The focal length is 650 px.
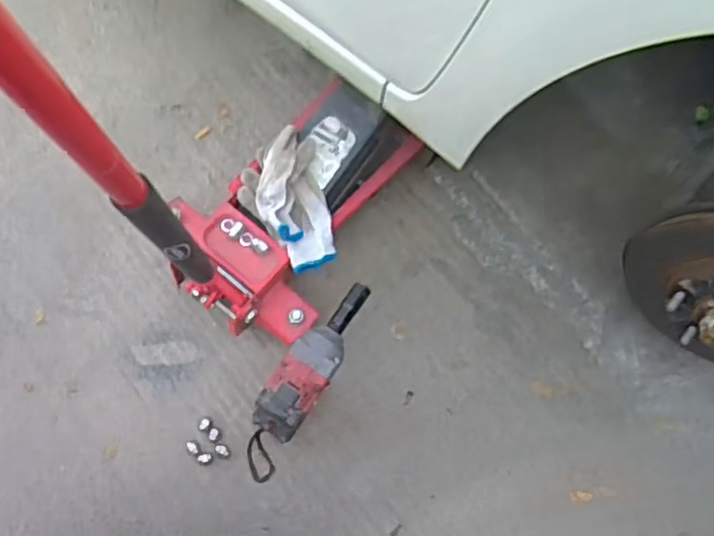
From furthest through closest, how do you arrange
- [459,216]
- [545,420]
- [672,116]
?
[672,116] → [459,216] → [545,420]

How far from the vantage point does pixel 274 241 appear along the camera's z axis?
3.426 ft

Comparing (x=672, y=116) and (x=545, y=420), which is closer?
(x=545, y=420)

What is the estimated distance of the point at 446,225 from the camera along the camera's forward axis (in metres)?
1.282

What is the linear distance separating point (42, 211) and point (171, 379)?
0.403 meters

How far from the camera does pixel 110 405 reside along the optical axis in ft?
3.459

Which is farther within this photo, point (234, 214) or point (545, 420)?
point (545, 420)

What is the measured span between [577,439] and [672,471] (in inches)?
7.09

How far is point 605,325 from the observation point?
4.168ft

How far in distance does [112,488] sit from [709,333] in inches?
35.87

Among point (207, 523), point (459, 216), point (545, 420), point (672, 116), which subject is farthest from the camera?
point (672, 116)

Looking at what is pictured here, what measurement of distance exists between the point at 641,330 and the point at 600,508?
0.335 metres

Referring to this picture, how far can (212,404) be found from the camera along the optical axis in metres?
1.071

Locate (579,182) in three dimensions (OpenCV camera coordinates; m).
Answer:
(0.415, -0.152, 1.349)

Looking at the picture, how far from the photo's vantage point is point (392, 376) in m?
1.158

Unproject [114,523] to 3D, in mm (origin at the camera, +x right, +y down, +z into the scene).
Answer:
(-403, 424, 988)

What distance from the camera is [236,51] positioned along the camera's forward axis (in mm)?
1346

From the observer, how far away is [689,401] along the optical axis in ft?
4.034

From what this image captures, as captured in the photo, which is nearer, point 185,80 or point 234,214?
point 234,214

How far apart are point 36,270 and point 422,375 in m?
0.721

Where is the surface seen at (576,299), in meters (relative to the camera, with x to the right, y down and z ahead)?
(0.394, 0.067, 1.267)

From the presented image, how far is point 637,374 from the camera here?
1.245 m

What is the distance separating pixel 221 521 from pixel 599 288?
31.96 inches
